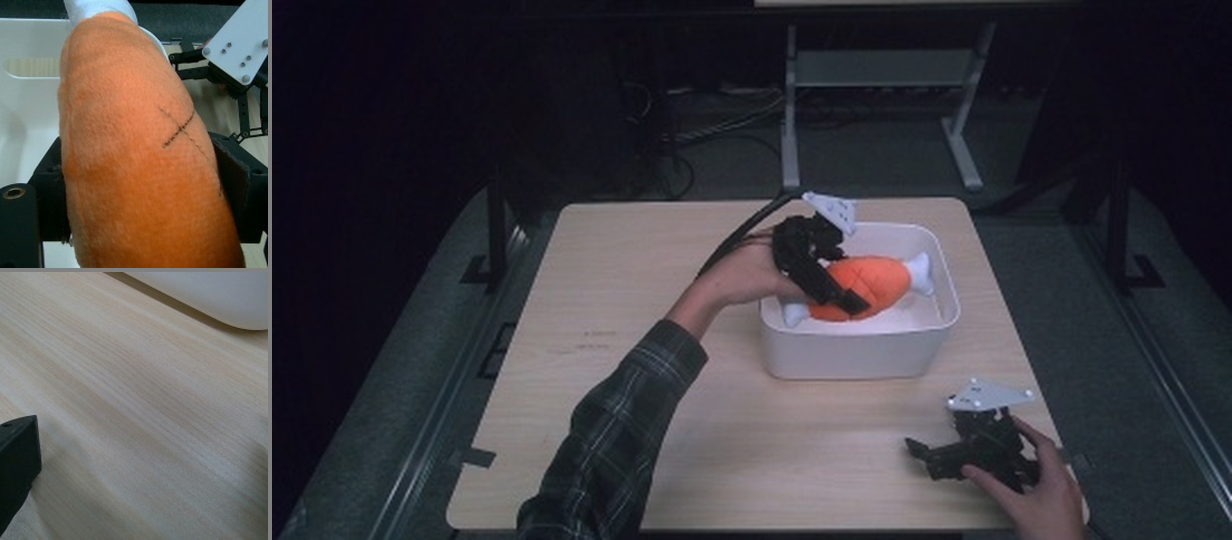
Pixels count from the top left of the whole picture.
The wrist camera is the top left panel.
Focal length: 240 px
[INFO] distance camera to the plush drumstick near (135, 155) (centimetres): 6.1
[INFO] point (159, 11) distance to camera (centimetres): 147.2
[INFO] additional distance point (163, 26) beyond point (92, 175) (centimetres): 135.7
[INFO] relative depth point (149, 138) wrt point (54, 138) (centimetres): -22.5
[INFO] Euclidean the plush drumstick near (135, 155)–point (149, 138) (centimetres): 0.6
